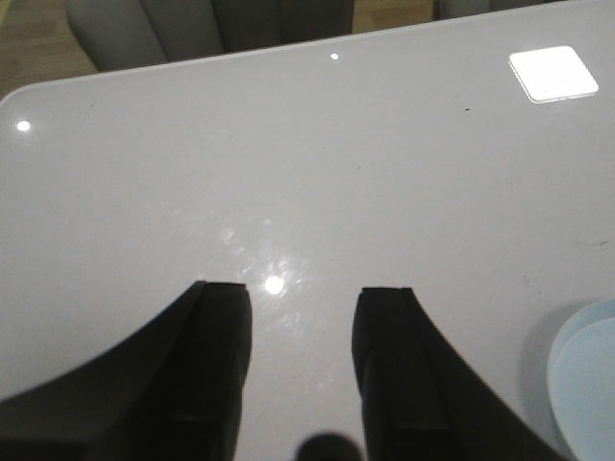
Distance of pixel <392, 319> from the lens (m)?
0.101 m
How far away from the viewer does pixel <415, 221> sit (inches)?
20.2 in
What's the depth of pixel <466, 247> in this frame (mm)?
489 mm
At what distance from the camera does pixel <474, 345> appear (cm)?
43.1 cm
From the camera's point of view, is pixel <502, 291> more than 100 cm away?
Nope
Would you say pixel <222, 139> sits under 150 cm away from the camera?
Yep
